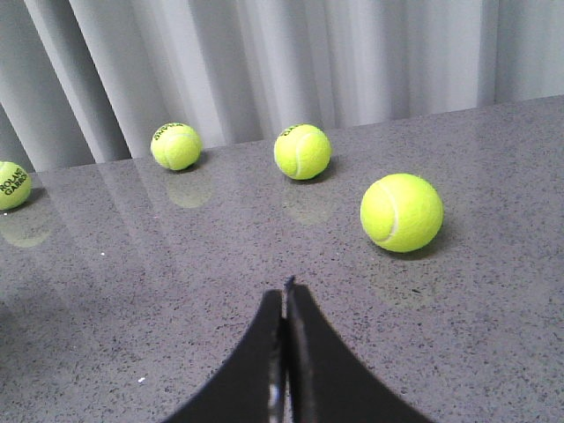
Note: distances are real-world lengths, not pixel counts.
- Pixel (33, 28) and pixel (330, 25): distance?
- 44 cm
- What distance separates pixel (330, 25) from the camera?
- 60 cm
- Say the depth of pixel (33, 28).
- 65 cm
